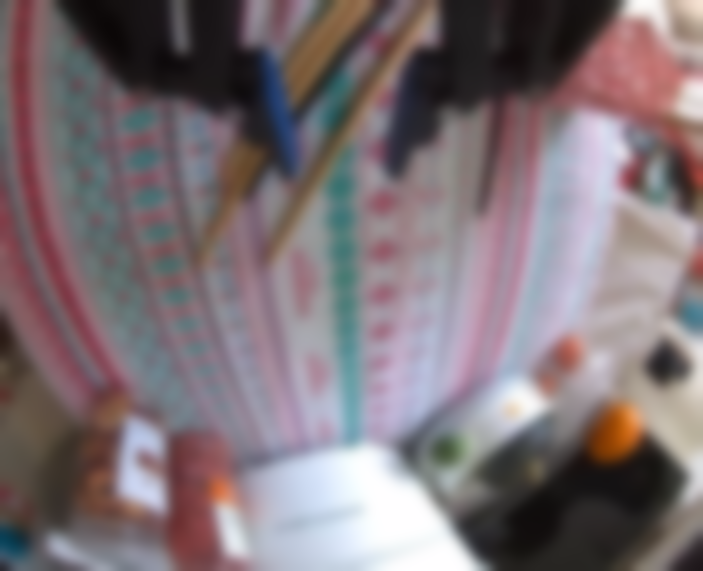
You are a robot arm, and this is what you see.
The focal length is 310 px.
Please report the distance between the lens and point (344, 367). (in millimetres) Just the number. 203
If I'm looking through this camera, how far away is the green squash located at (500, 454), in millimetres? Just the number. 240
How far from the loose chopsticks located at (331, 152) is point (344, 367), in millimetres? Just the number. 137
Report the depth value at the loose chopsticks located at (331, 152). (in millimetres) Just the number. 130
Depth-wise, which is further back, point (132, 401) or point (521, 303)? point (521, 303)
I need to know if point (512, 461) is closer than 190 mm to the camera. no
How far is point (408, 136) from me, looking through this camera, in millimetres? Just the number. 85
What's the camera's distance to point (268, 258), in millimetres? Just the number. 147
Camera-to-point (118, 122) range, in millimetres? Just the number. 88
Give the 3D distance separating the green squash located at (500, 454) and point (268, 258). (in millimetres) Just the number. 275
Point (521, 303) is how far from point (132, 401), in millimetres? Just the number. 314
